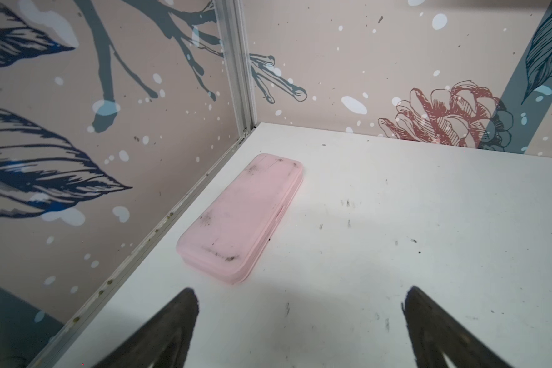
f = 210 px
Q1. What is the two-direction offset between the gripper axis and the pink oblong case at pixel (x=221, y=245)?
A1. 3.4 in left, 3.4 in down.

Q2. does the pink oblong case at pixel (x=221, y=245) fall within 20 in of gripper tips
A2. Yes.

